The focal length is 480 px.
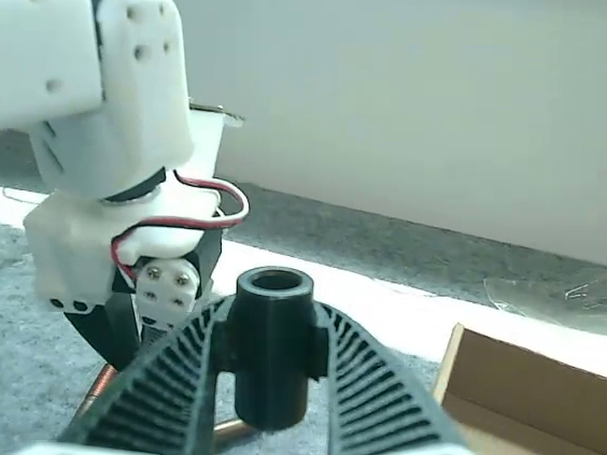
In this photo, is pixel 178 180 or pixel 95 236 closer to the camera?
pixel 95 236

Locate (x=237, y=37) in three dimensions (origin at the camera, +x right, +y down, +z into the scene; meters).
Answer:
(-0.061, -0.177, 0.447)

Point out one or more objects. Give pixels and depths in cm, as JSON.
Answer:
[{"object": "black sleeve", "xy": [273, 363], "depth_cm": 11.8}]

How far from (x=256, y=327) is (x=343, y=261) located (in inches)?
11.42

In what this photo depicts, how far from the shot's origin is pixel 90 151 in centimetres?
15.4

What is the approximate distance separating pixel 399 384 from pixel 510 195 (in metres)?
0.390

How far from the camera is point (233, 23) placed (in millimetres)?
442

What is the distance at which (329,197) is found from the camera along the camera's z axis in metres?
0.493

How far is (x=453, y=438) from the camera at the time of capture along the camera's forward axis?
0.079m

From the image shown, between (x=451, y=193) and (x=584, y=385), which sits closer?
(x=584, y=385)

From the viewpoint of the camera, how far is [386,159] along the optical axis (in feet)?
1.505

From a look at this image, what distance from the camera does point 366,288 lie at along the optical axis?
0.374m

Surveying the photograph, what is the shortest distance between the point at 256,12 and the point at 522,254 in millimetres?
325

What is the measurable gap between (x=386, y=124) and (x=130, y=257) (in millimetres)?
329

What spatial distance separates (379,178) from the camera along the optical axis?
0.469m

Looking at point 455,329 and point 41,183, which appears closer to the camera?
point 455,329

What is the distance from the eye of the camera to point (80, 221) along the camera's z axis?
0.557ft

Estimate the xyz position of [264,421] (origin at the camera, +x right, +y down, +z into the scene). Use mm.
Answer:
(-10, 49, 123)
